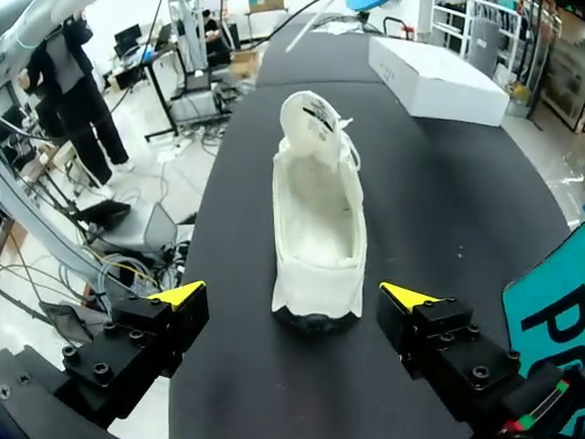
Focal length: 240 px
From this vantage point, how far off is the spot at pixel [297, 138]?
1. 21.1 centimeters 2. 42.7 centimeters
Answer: 1
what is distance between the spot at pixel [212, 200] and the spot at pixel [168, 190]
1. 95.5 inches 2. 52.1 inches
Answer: 2
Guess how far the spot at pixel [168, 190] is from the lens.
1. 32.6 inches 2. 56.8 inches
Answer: 2
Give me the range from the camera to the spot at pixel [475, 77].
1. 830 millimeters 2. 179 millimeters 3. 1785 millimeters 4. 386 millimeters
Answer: 4
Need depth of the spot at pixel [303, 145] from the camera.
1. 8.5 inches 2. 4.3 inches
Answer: 1
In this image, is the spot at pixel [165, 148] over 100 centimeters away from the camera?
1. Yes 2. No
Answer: 1
